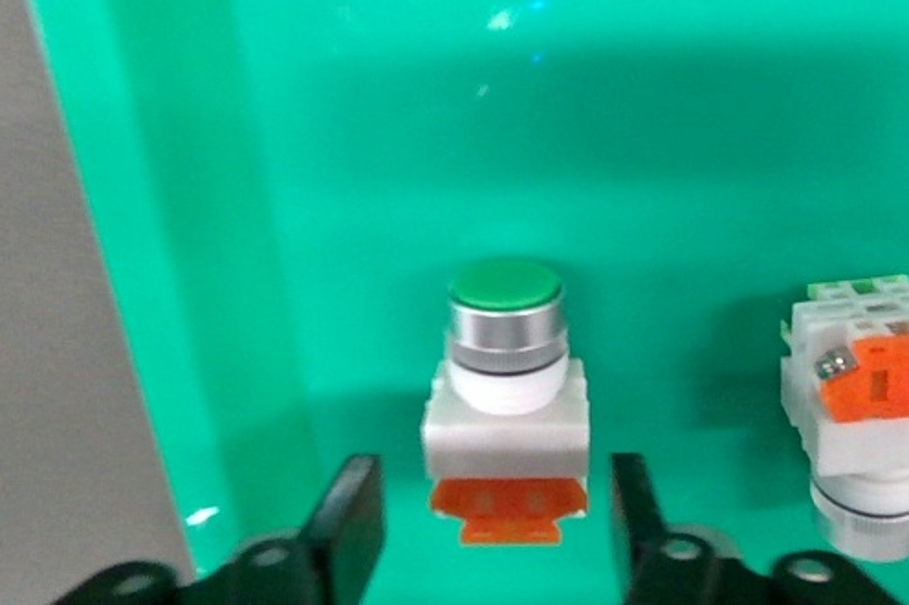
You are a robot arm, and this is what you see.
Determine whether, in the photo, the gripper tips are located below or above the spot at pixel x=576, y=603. In the photo, the gripper tips are above the spot at pixel x=576, y=603.
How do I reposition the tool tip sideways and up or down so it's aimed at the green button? 0.002 m to the right and 0.055 m up to line up with the green button.
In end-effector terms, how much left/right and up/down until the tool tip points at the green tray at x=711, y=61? 0.048 m to the right and 0.105 m up.
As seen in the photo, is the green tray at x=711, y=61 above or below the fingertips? In the photo, the green tray at x=711, y=61 is above the fingertips.
